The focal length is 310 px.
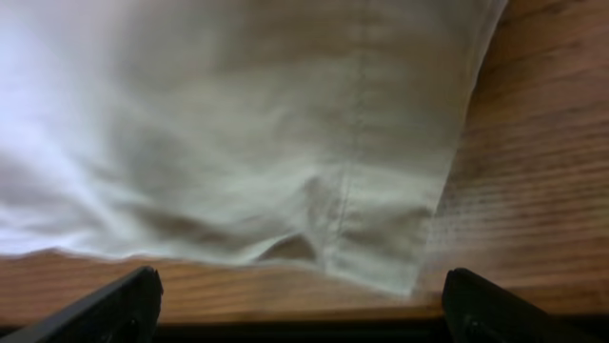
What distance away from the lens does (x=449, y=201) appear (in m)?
0.106

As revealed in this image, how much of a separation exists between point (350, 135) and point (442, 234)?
55 mm

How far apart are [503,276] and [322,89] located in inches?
4.20

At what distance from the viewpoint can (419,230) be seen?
0.376ft

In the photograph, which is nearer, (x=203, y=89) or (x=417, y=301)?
(x=203, y=89)

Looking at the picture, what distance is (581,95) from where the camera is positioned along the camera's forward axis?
3.12 inches

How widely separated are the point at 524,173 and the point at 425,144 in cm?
3.3

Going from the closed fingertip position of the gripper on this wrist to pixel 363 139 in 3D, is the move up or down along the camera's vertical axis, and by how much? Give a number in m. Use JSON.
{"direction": "up", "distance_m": 0.044}

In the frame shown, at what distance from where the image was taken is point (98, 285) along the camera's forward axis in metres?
0.181

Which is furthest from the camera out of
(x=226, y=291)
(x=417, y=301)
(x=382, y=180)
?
(x=226, y=291)

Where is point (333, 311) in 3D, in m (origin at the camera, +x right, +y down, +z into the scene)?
(0.016, 0.072, 0.157)

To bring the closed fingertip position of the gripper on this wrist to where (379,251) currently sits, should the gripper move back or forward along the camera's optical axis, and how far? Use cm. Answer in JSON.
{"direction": "forward", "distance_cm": 2.5}

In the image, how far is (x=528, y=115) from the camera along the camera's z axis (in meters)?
0.085

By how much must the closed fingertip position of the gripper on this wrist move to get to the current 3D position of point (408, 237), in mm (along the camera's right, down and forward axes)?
(41, -9, 22)

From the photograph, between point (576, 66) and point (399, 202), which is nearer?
point (576, 66)

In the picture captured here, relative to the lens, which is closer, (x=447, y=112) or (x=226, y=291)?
(x=447, y=112)

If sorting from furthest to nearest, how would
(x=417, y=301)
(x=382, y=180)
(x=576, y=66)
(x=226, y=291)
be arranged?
(x=226, y=291) → (x=417, y=301) → (x=382, y=180) → (x=576, y=66)

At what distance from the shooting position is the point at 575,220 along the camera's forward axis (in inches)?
4.03

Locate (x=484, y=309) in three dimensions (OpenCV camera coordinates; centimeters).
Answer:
(4.5, 3.4, 7.5)

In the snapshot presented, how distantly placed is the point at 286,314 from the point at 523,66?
0.497ft

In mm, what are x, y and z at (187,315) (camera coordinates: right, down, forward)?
(-68, 88, 185)

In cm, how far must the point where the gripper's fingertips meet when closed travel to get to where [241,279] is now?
6.9

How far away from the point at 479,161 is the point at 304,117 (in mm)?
56

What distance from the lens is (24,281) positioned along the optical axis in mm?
193

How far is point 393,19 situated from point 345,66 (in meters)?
0.016

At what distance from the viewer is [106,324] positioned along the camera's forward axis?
70 mm

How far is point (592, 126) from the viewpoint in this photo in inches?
3.29
